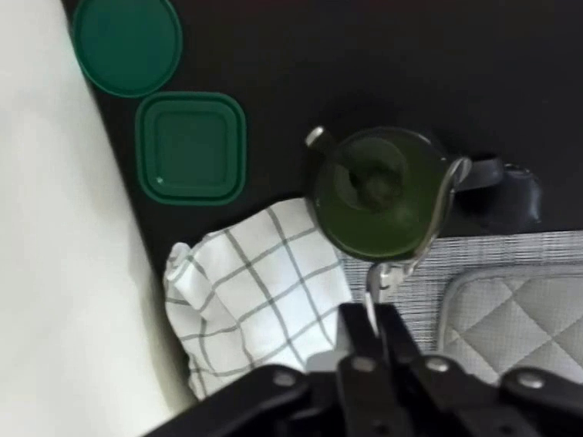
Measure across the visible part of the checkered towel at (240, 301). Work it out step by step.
Real size ≈ 15.1 cm
Endpoints: (171, 324), (342, 269)
Apparent size = √((342 − 171)² + (324 − 269)²) = 180 px
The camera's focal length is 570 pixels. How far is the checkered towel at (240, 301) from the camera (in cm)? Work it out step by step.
Distance = focal length × real size / apparent size = 570 × 15.1 / 180 = 47.8 cm
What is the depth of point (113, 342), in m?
0.410
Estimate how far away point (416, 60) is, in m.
0.428
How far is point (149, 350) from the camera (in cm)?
46.8
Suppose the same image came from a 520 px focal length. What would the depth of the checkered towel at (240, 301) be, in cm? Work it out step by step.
Distance = focal length × real size / apparent size = 520 × 15.1 / 180 = 43.6 cm
